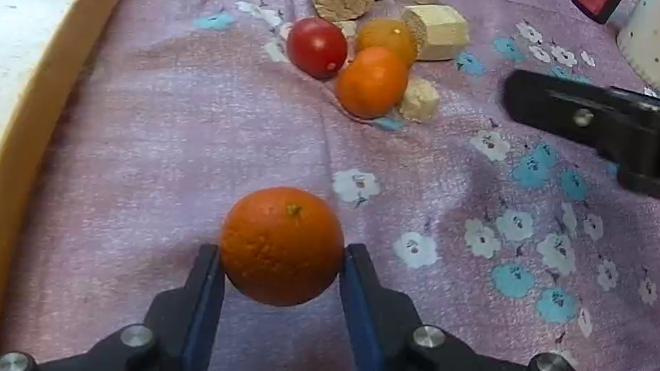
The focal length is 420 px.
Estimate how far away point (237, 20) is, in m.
0.228
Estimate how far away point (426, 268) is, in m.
0.162
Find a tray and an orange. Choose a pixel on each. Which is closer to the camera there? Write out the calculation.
Tray: at (26, 58), depth ≈ 19.4 cm
Orange: at (282, 245), depth ≈ 10.4 cm
Comparison: 10.4 < 19.4
Closer: orange
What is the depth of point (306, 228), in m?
0.107
